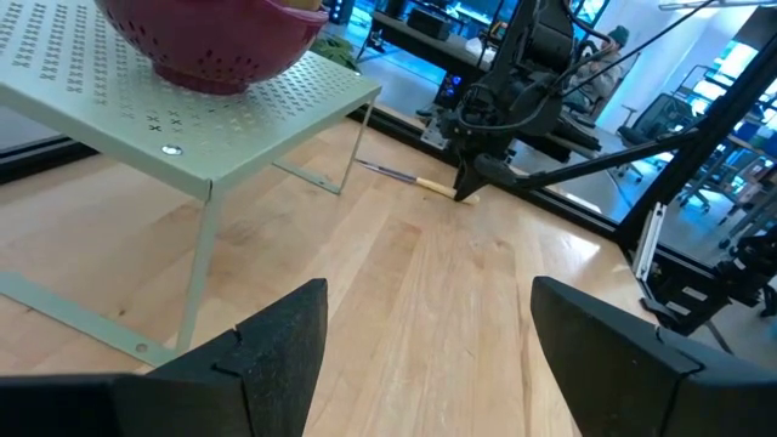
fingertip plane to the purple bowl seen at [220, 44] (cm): 14
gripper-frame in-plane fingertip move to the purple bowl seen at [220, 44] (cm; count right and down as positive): (-11, -7)
